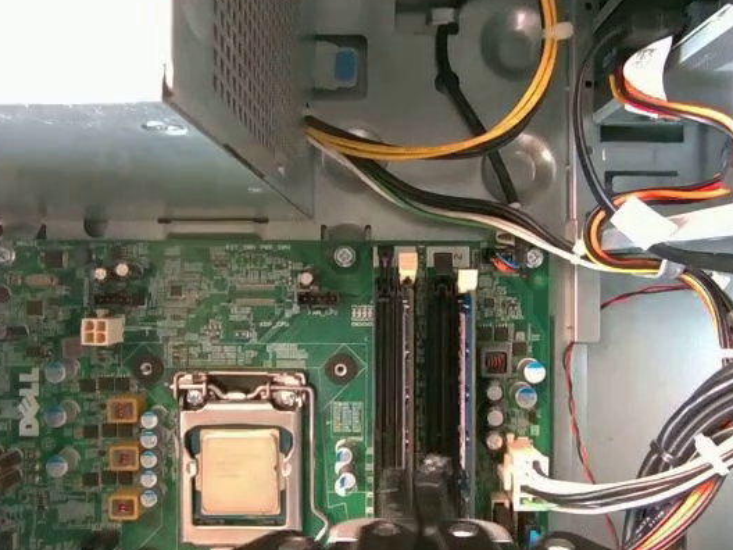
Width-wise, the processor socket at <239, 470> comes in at 3.1 centimeters.
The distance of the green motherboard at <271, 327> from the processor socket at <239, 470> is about 5.4 centimeters.
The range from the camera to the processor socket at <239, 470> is 20.5 centimeters.
